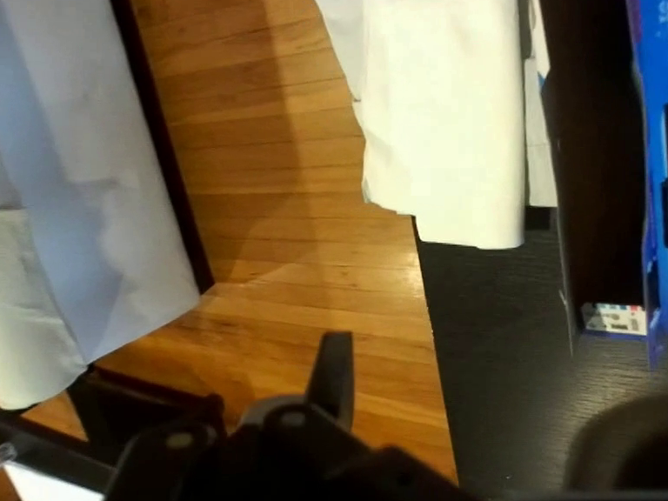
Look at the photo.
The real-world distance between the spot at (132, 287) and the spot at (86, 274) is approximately 0.15m.
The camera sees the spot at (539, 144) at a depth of 0.40m.
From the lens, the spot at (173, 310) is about 1.93m away.
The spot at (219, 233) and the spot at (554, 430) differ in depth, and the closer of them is the spot at (554, 430).
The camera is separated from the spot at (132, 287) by 1.80m.
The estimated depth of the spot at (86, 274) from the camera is 1.68m.
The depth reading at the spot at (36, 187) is 1.56m.
